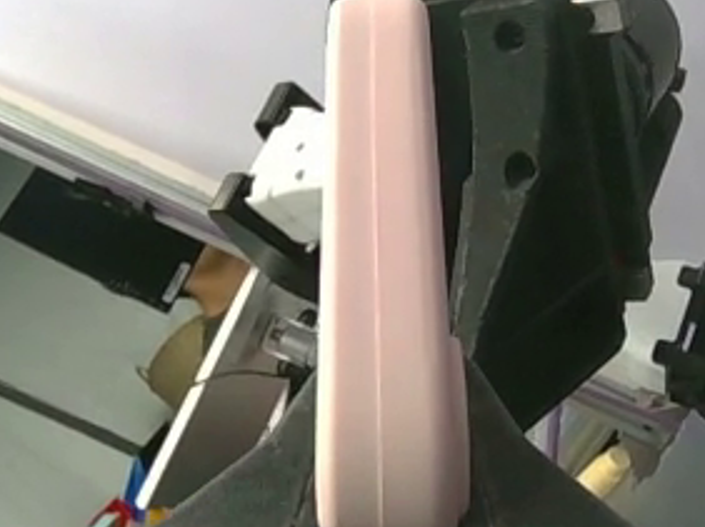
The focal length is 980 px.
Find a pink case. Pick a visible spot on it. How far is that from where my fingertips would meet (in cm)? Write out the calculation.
Where the fingertips would meet: pixel (401, 380), depth ≈ 14.9 cm
Pink case: pixel (391, 370), depth ≈ 9.0 cm
Ahead = object depth − fingertip depth = 9.0 − 14.9 = -5.9 cm
Right of the fingertips ≈ 0.0 cm
Down from the fingertips ≈ -0.9 cm
Distance = √(ahead² + right² + down²) = √((-5.9)² + 0.0² + (-0.9)²) = 6.0 cm
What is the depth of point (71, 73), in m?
0.901
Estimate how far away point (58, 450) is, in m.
3.067
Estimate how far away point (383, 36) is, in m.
0.113
